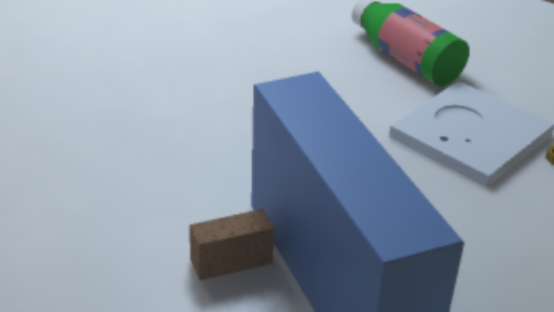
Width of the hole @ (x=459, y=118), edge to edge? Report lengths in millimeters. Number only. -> 41
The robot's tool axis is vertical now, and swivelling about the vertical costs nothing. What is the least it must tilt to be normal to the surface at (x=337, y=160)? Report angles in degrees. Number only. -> 0
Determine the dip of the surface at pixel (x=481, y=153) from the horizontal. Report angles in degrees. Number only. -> 0
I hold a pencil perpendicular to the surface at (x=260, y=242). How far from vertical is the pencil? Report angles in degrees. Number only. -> 90
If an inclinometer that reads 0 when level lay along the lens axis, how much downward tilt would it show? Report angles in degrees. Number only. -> 37
